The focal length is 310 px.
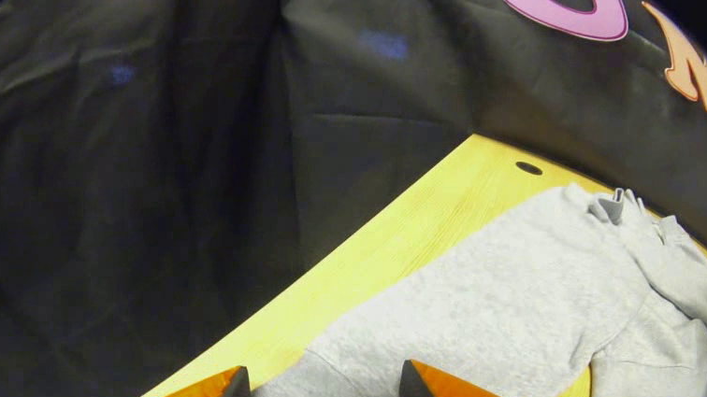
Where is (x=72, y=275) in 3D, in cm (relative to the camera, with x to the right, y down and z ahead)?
(-33.9, 8.8, 23.1)

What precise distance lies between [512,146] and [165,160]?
25.78 inches

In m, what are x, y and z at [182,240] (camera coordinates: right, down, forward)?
(-0.267, 0.067, 0.410)

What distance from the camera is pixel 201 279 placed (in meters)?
0.470

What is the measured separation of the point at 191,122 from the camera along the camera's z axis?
1.242 ft

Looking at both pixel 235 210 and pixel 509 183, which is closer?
pixel 509 183

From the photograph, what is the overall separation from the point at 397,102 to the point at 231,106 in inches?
13.29

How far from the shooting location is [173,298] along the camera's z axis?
403 mm

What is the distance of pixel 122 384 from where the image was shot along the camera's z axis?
0.969ft

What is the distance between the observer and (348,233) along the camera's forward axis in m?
0.795

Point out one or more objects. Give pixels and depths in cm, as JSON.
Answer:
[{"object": "garment", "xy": [500, 323], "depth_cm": 17.2}]

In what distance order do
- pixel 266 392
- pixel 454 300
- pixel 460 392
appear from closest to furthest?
pixel 460 392
pixel 266 392
pixel 454 300

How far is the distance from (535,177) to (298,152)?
1.643 ft

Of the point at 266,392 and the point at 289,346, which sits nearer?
the point at 266,392

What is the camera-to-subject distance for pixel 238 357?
0.474 feet

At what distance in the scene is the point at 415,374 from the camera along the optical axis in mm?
119

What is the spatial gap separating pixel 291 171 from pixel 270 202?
0.099 meters

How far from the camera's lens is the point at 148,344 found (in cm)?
35.1
